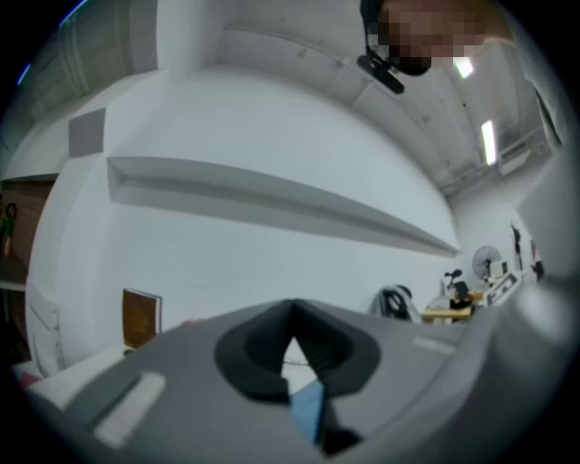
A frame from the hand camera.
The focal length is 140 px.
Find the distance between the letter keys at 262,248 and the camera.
Can't see any letter keys.
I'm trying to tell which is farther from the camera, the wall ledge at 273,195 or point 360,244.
Point 360,244.
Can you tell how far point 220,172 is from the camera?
Around 19.3 in.
